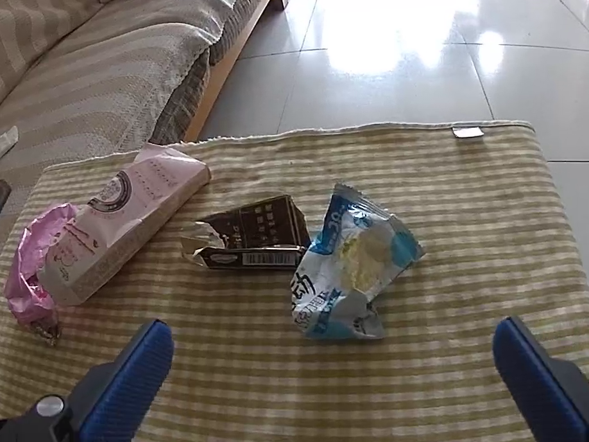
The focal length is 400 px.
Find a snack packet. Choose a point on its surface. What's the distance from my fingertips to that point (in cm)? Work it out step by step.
Where the fingertips would meet: pixel (337, 318), depth ≈ 12.9 cm
Snack packet: pixel (353, 266), depth ≈ 21.9 cm
Ahead = object depth − fingertip depth = 21.9 − 12.9 = 9.0 cm
Right of the fingertips ≈ 1.0 cm
Down from the fingertips ≈ -0.5 cm
Total distance = √(ahead² + right² + down²) = √(9.0² + 1.0² + (-0.5)²) = 9.1 cm
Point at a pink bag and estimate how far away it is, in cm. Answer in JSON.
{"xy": [28, 275], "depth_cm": 22.6}
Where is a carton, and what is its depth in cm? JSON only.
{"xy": [125, 226], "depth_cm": 26.4}
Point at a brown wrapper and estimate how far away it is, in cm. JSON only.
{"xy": [252, 234], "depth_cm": 27.0}
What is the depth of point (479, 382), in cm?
19.7
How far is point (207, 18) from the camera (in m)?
0.871
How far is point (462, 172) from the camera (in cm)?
29.6
